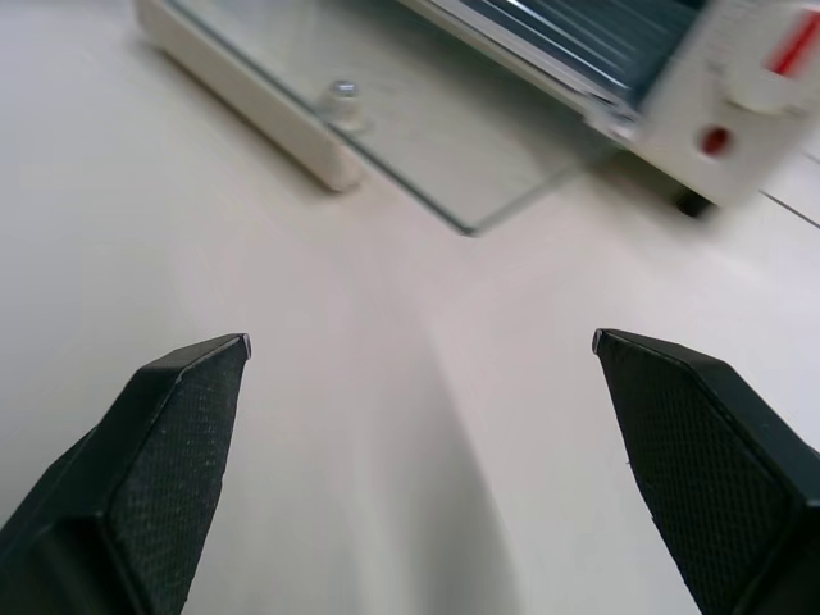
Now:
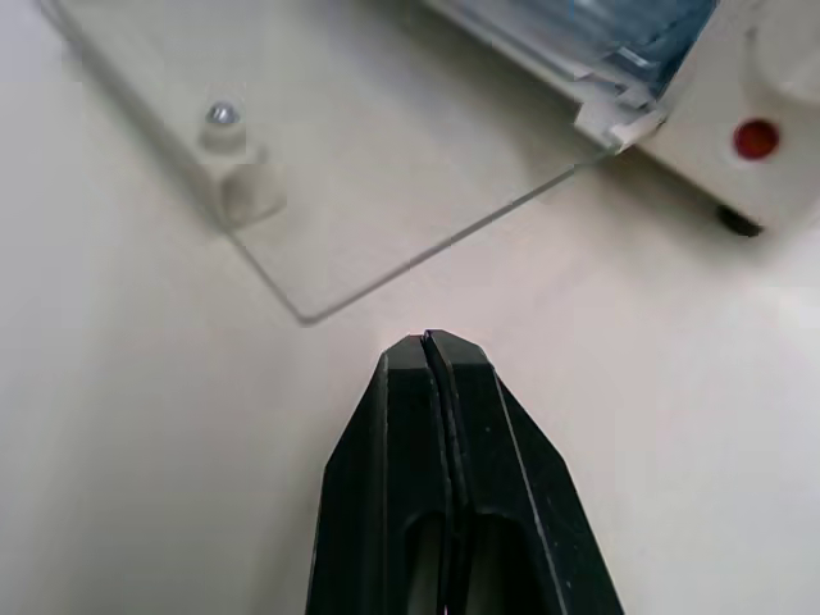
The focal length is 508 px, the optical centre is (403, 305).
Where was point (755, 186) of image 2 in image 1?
[714, 176]
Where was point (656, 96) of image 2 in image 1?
[636, 110]
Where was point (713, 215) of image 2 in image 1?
[672, 203]
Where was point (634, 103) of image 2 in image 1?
[623, 113]
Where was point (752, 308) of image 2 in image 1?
[712, 269]
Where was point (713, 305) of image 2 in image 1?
[686, 267]
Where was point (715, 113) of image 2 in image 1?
[685, 122]
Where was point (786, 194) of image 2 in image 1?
[735, 182]
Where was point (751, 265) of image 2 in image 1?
[705, 241]
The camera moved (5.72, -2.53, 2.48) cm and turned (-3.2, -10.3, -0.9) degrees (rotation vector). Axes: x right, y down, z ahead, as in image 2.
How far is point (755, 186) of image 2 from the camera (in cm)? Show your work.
Same point in image 1: (714, 176)
Lens distortion: small
Corrected for the turn = (714, 176) rotated by (3.2, 10.3, 0.9) degrees = (867, 130)
Disparity in x = 867 − 755 = 112 px
Pixels from centre = 867 − 403 = 464 px
Depth = (focal length × move right − pixels from centre × move ahead) ÷ disparity = (508 × 5.72 − 464 × 2.48) ÷ 112 = (2905.76 − 1150.72) ÷ 112 = 1755.04 ÷ 112 = 15.7 cm
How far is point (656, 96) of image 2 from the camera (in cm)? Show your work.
Same point in image 1: (636, 110)
Lens distortion: small
Corrected for the turn = (636, 110) rotated by (3.2, 10.3, 0.9) degrees = (770, 58)
Disparity in x = 770 − 656 = 114 px
Pixels from centre = 770 − 403 = 367 px
Depth = (focal length × move right − pixels from centre × move ahead) ÷ disparity = (508 × 5.72 − 367 × 2.48) ÷ 114 = (2905.76 − 910.16) ÷ 114 = 1995.6 ÷ 114 = 17.5 cm
